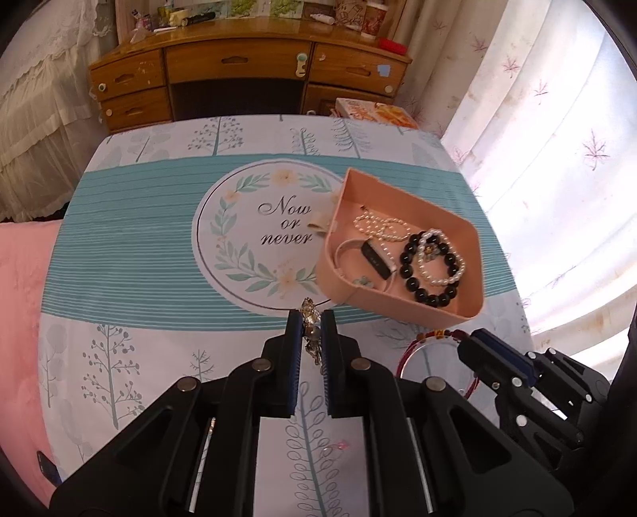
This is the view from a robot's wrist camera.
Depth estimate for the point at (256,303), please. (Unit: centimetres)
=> 21.6 cm.
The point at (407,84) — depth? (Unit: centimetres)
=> 73.4 cm.
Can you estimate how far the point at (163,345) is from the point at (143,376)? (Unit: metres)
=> 0.038 m.
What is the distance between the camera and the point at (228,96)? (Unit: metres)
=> 0.705 m.
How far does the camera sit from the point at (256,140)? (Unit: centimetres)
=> 32.7 cm.
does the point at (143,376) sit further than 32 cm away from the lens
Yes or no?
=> No.
